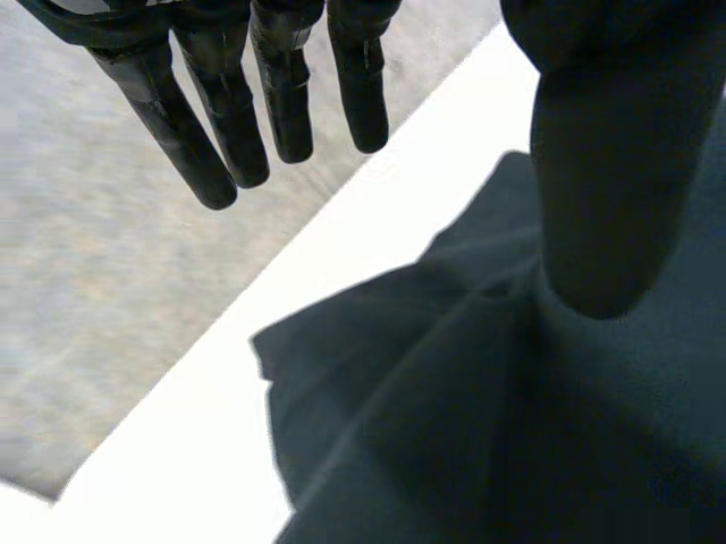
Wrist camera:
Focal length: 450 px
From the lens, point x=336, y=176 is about 675 mm away.
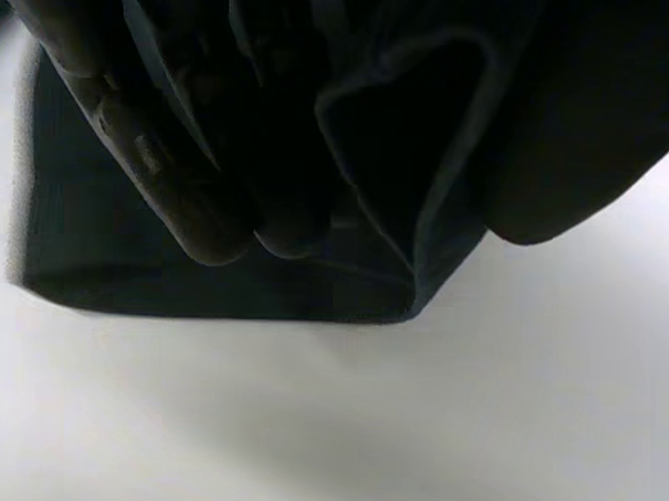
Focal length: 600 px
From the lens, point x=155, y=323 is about 229 mm away.
